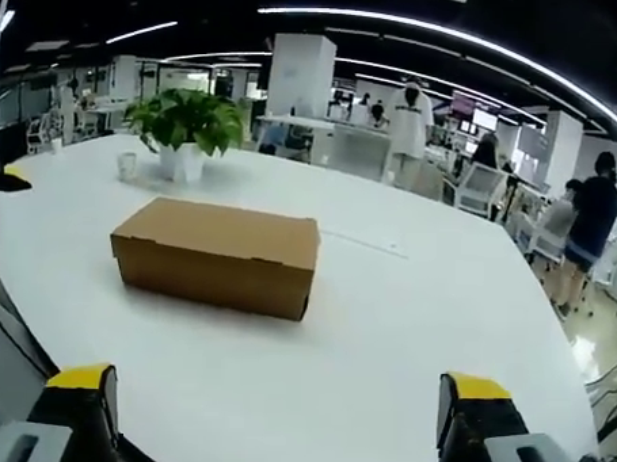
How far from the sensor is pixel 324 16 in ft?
13.324

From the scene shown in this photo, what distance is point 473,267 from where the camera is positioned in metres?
0.635

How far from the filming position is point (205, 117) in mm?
757

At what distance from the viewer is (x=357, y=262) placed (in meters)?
0.569

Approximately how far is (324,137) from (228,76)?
353.2 centimetres

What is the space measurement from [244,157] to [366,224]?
28.51 inches

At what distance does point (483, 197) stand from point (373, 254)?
8.484 feet

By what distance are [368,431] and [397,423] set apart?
3.8cm

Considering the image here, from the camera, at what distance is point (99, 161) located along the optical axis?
97.0 cm

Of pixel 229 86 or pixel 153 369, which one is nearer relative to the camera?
pixel 153 369

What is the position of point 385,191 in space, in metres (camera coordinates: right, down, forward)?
(0.307, -0.155, 1.099)

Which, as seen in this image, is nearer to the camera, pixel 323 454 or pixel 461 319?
pixel 323 454

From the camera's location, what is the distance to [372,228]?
2.428 feet

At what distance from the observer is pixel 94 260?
410 mm

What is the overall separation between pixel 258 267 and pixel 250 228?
0.293 feet

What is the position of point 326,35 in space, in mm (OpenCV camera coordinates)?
(476, -4023, 4919)

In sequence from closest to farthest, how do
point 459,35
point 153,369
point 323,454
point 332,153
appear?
point 323,454 < point 153,369 < point 332,153 < point 459,35

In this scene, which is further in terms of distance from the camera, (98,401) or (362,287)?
(362,287)

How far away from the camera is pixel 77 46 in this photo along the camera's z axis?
147.79 inches

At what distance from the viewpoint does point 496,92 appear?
5.048 metres

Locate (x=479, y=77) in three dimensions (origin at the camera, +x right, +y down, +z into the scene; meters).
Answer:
(3.905, -3.390, 4.897)

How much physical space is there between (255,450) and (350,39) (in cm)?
638.9

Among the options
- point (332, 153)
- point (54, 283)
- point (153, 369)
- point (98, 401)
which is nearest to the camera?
point (98, 401)
